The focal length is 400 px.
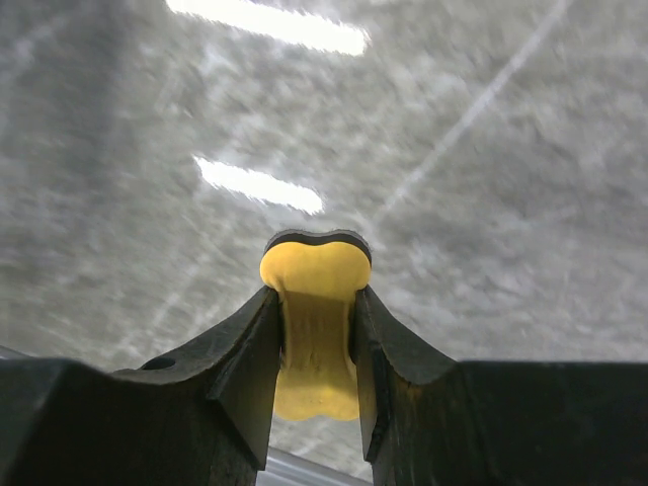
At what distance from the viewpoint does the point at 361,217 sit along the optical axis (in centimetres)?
26.0

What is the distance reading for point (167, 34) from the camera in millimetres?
244

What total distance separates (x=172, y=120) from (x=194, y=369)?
23.2 cm

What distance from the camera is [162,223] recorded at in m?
0.289

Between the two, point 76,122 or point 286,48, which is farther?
point 76,122

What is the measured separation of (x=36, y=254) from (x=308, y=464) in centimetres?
28.6

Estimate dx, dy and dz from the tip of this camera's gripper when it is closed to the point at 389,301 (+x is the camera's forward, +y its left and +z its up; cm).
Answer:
(12.7, -4.5, -2.3)

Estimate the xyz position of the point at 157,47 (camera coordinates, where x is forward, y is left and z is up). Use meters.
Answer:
(0.248, 0.109, 0.122)

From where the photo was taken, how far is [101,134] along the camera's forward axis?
0.275m

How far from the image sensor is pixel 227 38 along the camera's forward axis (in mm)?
239

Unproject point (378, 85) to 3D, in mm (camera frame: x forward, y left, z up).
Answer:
(232, -27, 91)

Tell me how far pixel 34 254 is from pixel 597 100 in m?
0.411

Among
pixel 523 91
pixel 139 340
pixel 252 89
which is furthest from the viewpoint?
pixel 139 340

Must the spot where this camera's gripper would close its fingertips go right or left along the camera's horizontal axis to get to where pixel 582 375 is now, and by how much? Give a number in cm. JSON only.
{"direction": "right", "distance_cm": 2.7}

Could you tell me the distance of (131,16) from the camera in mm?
245

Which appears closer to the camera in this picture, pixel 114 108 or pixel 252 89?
pixel 252 89

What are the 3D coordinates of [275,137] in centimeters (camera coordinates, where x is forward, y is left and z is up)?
(25.3, 3.5, 6.6)

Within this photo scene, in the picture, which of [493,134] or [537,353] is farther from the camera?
[537,353]

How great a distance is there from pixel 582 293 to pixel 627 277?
2.6 centimetres

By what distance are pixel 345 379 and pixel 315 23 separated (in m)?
0.194

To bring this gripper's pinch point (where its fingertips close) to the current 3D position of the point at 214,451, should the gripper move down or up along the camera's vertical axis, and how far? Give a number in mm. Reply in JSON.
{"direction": "down", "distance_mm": 17}

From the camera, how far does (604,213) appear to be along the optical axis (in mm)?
231

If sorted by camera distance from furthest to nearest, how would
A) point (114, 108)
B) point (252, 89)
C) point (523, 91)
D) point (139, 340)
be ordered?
point (139, 340)
point (114, 108)
point (252, 89)
point (523, 91)

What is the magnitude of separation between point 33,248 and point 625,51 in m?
0.424

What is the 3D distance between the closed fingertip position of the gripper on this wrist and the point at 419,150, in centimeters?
13.0

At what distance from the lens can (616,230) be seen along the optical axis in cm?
23.4

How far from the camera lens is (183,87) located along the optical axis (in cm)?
25.3
